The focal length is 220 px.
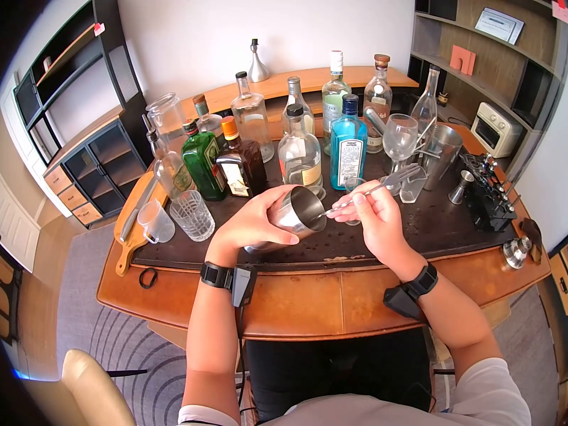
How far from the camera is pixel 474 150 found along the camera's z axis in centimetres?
55.3

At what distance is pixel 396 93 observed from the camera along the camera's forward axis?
1218 mm

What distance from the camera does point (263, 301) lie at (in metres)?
0.386

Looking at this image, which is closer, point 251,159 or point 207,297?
point 207,297

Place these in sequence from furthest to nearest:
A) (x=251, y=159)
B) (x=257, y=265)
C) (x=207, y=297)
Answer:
1. (x=251, y=159)
2. (x=257, y=265)
3. (x=207, y=297)

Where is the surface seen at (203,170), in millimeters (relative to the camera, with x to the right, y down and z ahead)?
(-190, -98, 481)

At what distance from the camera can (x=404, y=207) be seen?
472mm

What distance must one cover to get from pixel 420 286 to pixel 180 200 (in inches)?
20.08

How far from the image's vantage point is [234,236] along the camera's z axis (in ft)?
1.071

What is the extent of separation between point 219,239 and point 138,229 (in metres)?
0.362

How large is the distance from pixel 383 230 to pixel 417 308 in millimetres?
148

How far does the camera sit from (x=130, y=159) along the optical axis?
2513 millimetres

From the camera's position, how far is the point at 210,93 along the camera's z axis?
1.051m

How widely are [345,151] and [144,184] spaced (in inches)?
24.72

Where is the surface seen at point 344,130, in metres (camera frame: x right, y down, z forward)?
(0.124, -0.173, 0.422)

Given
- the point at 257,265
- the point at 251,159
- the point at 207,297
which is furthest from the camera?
the point at 251,159

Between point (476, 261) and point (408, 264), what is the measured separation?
0.248 m

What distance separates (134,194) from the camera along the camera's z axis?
1.986 ft

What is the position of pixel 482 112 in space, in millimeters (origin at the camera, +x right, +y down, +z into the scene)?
(1174, -619, 798)

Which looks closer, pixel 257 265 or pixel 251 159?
pixel 257 265

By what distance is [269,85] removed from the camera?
4.223 ft

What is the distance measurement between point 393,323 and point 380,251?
0.160 m
